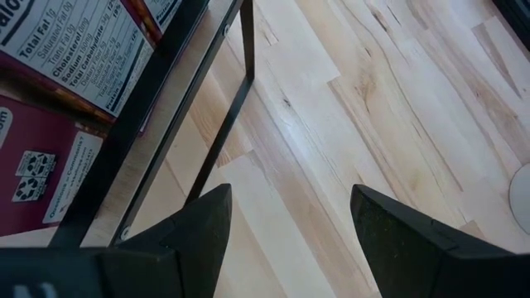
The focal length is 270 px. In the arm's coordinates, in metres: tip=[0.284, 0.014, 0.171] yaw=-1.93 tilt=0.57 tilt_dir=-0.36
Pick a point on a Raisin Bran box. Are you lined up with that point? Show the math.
Raisin Bran box: pixel (50, 146)
Spot straight below the gripper: (277, 203)
Offset right in the picture ~ -0.088 m
Offset up in the picture ~ 0.016 m
Picture right, in the arm's axes = (cos(yaw), sin(yaw)) = (cos(-1.93), sin(-1.93)) = (-0.352, -0.936)
Picture up, in the arm's axes = (-sin(yaw), cos(yaw)) = (0.936, -0.352)
Move = offset right * picture right + offset up * picture up = -0.088 * (-0.352, -0.936) + 0.016 * (0.936, -0.352) = (0.046, 0.077) m
Goal = tip + move = (0.284, 0.014) + (0.046, 0.077) = (0.330, 0.091) m
Distance to move = sqrt(0.046**2 + 0.077**2) = 0.090 m
Lined up (within 0.02 m)? 0.090 >= 0.02, so no
